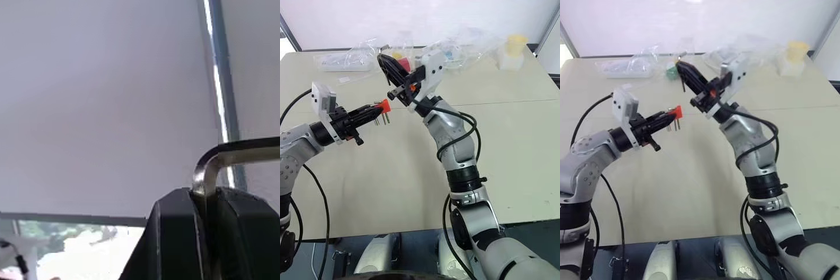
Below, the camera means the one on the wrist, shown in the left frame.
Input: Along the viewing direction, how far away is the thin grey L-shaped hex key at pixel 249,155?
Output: The photo places the thin grey L-shaped hex key at pixel 249,155 at a depth of 9.9 centimeters.
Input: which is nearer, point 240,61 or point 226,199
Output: For point 240,61 versus point 226,199, closer to the camera is point 226,199.
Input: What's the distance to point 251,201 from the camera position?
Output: Point 251,201 appears at a camera distance of 8.3 centimeters.
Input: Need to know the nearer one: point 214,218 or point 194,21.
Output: In the comparison between point 214,218 and point 194,21, the closer to the camera is point 214,218.
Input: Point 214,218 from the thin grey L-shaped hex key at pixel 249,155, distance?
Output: Going straight from point 214,218 to the thin grey L-shaped hex key at pixel 249,155 covers 1.9 centimeters.
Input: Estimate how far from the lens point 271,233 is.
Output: Looking through the camera, point 271,233 is about 7.1 centimeters away.
